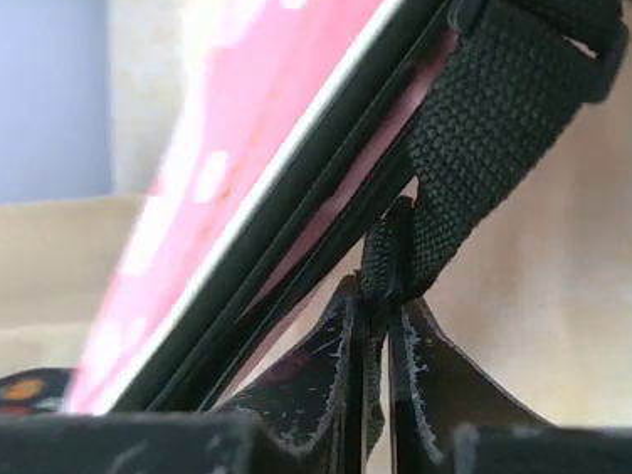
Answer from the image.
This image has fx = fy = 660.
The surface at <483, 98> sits 10.2cm from the camera.
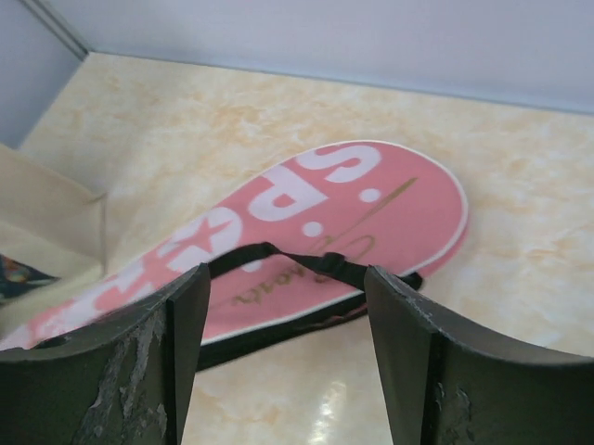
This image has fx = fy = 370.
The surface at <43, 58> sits 73.2cm from the camera.
